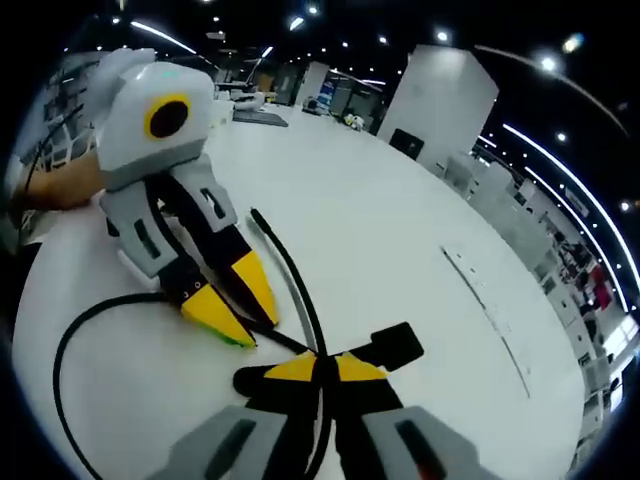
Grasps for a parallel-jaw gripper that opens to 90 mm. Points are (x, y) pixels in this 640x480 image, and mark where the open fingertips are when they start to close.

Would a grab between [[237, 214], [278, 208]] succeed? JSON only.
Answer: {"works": false, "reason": "slips"}

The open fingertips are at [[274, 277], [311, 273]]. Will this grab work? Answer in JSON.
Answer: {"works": true}

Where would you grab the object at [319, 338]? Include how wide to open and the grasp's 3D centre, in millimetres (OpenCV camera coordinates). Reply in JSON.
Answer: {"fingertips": [[274, 270], [303, 264]], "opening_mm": 29, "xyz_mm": [-29, 11, 181]}

